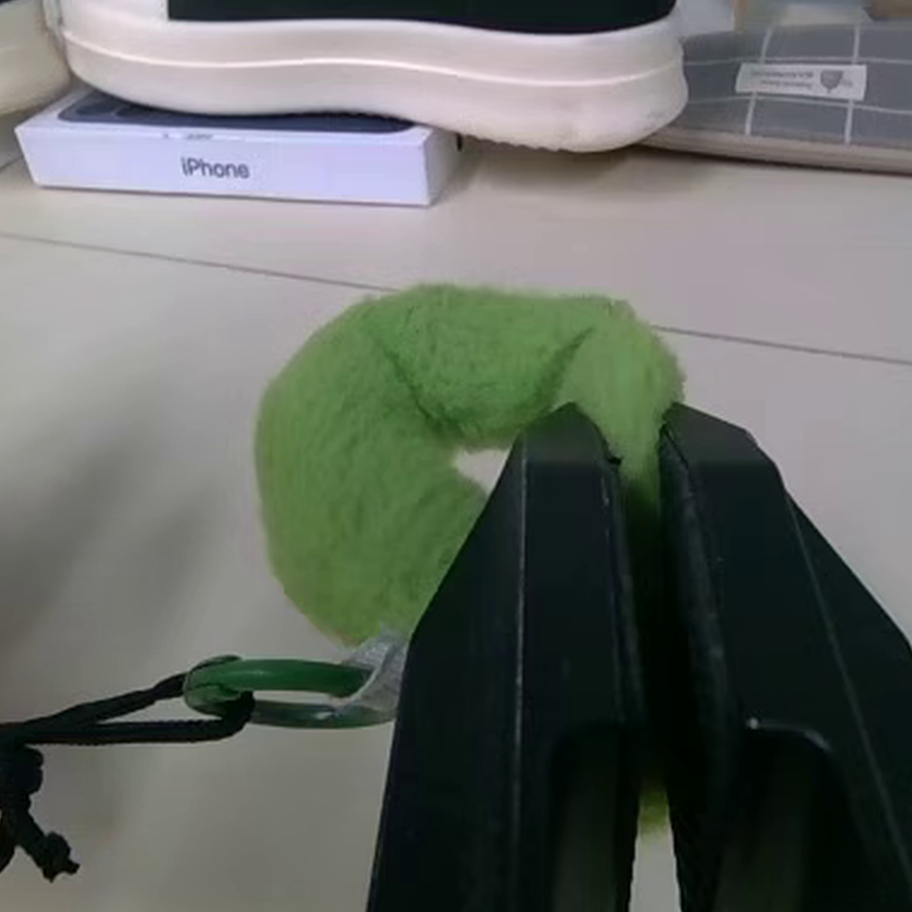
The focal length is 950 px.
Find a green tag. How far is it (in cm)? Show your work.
Pixel: (415, 431)
Edge pixels: (265, 529), (651, 326)
Apparent size = √((651 − 265)² + (529 − 326)²) = 436 px
Real size ≈ 4.7 cm
Depth = focal length × real size ÷ apparent size = 950 × 4.7 ÷ 436 = 10.2 cm
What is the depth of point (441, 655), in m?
0.064
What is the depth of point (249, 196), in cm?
37.4
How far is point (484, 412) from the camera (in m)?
0.104
